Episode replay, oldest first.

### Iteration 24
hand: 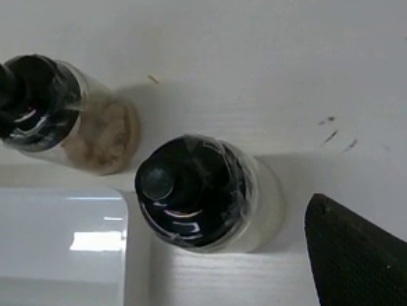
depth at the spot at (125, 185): 40.7 cm
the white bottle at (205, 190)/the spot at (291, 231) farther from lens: the spot at (291, 231)
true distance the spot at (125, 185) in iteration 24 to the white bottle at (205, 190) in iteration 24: 16.1 cm

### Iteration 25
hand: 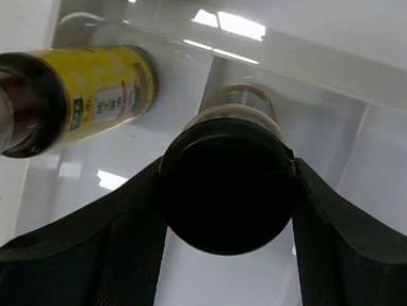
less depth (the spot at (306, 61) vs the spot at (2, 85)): the spot at (2, 85)
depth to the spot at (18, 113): 13.0 cm
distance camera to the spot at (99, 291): 8.2 cm
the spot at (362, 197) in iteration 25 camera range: 23.7 cm
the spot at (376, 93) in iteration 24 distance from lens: 36.2 cm
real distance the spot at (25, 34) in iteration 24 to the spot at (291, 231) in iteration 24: 27.8 cm
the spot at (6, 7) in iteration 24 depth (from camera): 47.2 cm
